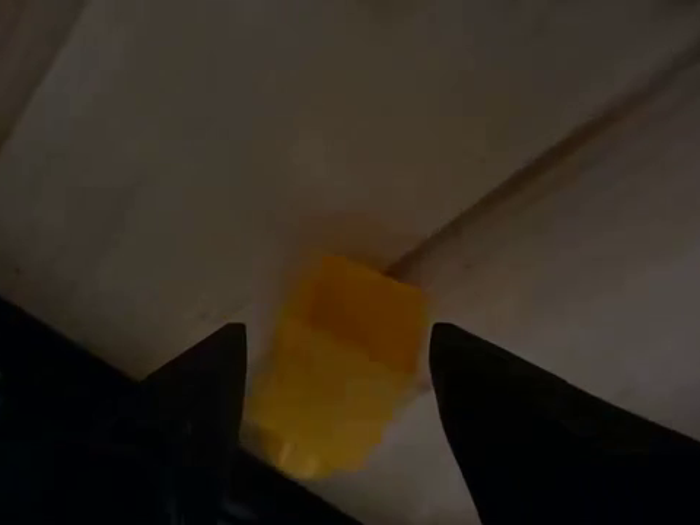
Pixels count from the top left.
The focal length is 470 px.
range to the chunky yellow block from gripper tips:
0.4 inches
